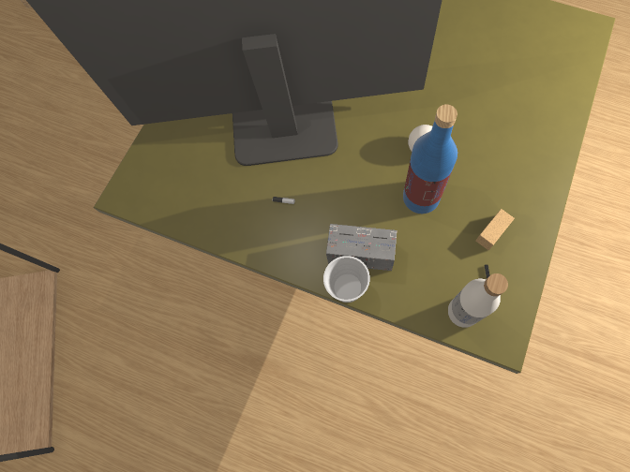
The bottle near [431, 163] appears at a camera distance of 75.7 cm.
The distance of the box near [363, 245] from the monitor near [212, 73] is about 40.7 cm.
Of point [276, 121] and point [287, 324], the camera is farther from point [287, 324].
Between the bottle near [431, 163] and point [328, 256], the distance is 25.3 cm.
